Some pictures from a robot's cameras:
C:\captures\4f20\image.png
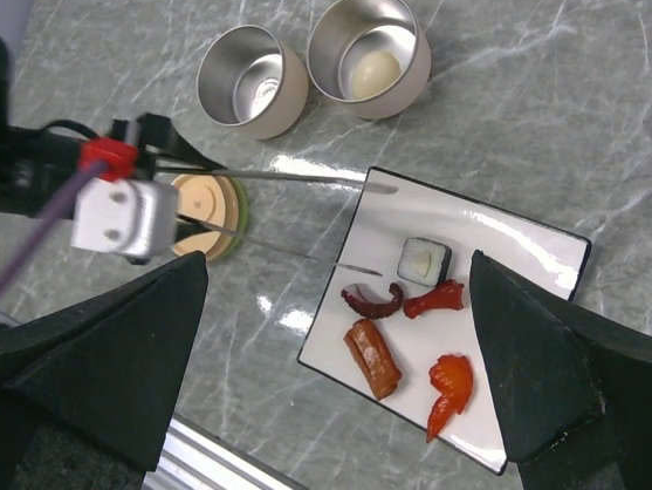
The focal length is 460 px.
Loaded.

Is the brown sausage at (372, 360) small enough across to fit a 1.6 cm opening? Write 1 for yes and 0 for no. 0
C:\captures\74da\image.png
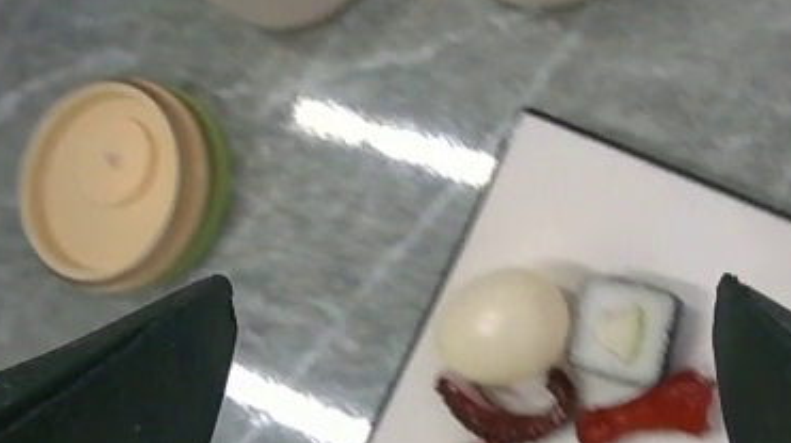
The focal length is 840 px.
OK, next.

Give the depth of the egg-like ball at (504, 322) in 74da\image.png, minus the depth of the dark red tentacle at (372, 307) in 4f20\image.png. -10.2 cm
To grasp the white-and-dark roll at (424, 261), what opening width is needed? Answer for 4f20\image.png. 4.2 cm
